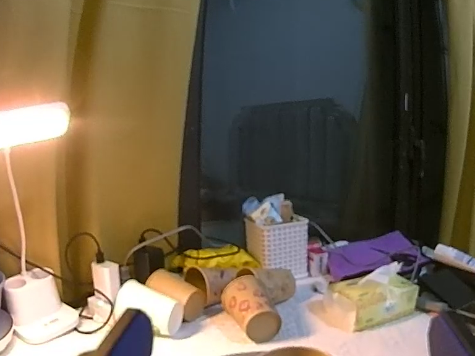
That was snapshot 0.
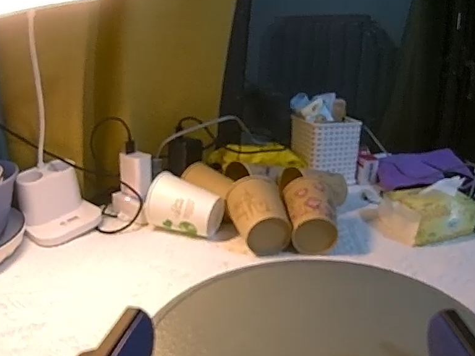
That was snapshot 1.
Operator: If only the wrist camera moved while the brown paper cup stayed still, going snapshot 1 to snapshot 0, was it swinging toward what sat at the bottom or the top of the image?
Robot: the top
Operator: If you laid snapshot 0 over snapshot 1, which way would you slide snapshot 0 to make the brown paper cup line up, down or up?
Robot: up
